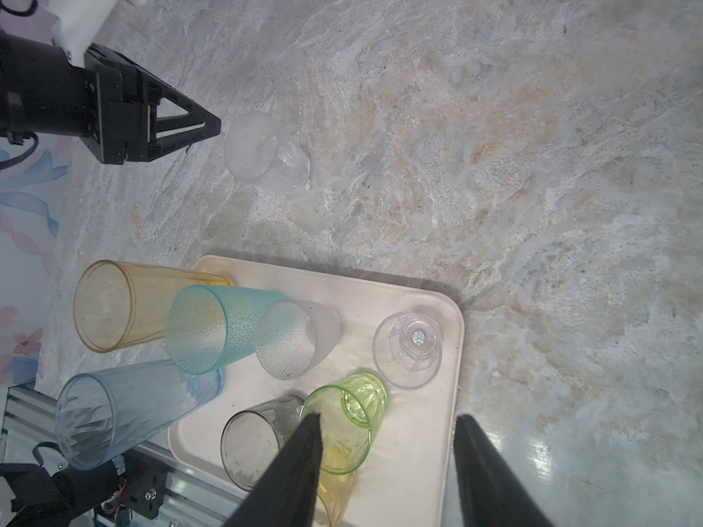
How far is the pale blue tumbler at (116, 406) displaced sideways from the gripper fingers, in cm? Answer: 27 cm to the left
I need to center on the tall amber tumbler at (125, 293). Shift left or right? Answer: Left
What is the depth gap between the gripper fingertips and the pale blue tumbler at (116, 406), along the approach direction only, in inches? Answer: Approximately 5 in
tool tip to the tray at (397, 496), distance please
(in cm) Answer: Approximately 31 cm
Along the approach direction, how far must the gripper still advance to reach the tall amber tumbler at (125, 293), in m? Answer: Approximately 0.18 m
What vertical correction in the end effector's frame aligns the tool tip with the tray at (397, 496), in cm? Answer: 28 cm down
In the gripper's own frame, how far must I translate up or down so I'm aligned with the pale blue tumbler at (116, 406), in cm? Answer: 16 cm down
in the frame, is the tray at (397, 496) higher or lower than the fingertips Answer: Lower
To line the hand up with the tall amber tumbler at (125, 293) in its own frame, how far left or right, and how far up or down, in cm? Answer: 26 cm to the left, 7 cm down
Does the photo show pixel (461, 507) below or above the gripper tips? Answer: Below
